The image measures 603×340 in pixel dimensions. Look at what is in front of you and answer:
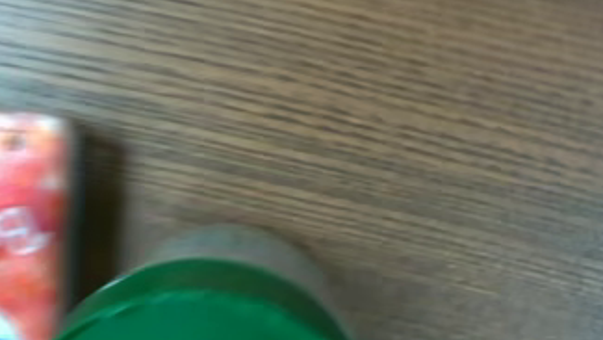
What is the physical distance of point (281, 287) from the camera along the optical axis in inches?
4.28

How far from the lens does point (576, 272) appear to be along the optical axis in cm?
18.1

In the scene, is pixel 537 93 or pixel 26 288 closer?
pixel 26 288

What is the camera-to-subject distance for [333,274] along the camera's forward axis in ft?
0.582

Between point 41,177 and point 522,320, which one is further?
point 522,320

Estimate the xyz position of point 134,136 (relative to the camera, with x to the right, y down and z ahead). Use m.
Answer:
(-0.049, -0.010, 0.173)

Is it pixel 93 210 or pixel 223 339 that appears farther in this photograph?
pixel 93 210

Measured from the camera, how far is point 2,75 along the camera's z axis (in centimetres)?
17.0

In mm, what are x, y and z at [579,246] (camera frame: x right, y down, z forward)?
(80, 22, 181)

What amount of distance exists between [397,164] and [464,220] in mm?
25

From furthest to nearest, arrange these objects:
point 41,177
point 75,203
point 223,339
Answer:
point 75,203, point 41,177, point 223,339

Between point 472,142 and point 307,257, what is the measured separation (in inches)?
2.29

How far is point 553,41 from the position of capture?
17.8 cm

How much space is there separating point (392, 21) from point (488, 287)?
8.2 cm

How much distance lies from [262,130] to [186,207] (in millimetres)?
31

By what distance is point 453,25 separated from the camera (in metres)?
0.176

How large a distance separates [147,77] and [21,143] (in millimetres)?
43

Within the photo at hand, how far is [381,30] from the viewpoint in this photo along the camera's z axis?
0.175m

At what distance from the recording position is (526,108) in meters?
0.178

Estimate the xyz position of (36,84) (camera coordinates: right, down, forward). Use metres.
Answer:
(-0.078, -0.025, 0.171)

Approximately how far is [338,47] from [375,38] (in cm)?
1.1

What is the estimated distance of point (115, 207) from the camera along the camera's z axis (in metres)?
0.173

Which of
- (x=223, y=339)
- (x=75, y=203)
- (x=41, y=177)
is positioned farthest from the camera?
(x=75, y=203)
